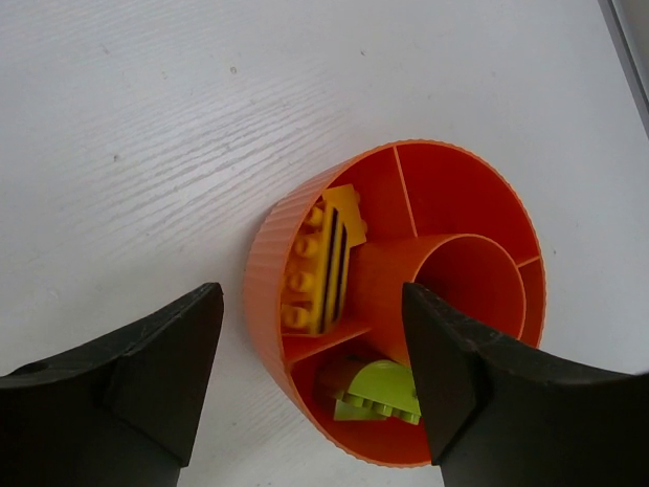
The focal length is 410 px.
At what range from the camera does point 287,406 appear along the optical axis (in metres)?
0.257

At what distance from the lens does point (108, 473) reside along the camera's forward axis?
2.99 inches

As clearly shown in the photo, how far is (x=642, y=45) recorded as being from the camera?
1.415 feet

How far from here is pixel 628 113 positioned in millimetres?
397

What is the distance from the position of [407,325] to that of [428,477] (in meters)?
0.217

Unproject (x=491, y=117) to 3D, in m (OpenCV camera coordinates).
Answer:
(0.133, -0.100, 0.326)

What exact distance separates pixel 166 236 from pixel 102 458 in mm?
170

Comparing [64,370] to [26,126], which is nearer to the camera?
[64,370]

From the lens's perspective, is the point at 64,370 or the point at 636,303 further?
the point at 636,303

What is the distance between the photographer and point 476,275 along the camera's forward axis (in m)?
0.191

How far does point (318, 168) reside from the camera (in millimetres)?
267

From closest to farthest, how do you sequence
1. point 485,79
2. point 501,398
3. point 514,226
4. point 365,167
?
point 501,398
point 365,167
point 514,226
point 485,79

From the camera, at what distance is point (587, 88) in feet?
1.222

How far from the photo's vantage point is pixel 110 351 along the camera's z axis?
3.34 inches

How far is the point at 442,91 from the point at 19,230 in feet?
0.930

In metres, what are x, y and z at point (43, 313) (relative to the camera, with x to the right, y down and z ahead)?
(-0.143, 0.036, 0.207)

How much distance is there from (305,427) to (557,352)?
0.236 m

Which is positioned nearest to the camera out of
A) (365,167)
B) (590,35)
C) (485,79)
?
(365,167)

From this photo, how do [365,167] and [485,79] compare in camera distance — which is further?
[485,79]

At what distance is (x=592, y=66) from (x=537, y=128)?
99 millimetres

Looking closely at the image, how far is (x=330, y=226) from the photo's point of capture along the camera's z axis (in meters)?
0.186

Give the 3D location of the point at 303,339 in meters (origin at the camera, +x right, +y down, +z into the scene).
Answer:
(-0.009, 0.041, 0.173)

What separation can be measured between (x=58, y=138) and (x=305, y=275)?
0.491ft
